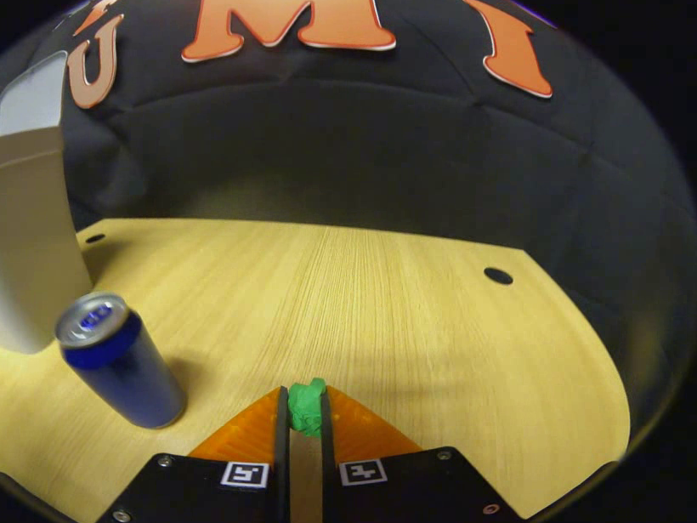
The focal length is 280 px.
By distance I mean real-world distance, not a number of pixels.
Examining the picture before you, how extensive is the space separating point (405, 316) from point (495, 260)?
0.27 meters

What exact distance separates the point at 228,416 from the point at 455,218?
0.49 m

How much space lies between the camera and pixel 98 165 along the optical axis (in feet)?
1.29

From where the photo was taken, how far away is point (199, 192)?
1.505ft

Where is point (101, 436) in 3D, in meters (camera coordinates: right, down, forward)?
(-0.174, 0.150, 0.094)

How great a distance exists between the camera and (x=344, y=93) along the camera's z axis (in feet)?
1.14

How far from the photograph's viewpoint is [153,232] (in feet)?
1.39

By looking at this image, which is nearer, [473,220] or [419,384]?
[419,384]

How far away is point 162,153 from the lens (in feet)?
1.31

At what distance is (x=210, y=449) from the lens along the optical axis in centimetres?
6.4

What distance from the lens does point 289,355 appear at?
0.713 ft

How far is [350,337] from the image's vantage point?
0.816 ft

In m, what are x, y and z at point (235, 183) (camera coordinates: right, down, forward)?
(-0.199, -0.167, 0.448)

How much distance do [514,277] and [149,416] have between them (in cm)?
50.8

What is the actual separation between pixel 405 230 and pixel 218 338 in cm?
39.4

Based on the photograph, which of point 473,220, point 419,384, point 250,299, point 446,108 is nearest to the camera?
point 419,384

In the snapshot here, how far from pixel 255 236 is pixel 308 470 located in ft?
1.30

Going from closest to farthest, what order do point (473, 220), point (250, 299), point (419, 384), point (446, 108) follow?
point (419, 384) → point (250, 299) → point (446, 108) → point (473, 220)

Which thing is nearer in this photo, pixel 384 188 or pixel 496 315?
pixel 496 315

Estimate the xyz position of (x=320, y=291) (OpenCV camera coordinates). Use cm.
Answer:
(-3.3, 3.9, 31.3)

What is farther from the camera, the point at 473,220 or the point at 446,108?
the point at 473,220

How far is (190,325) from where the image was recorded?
23.0cm

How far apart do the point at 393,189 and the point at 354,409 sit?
1.363ft
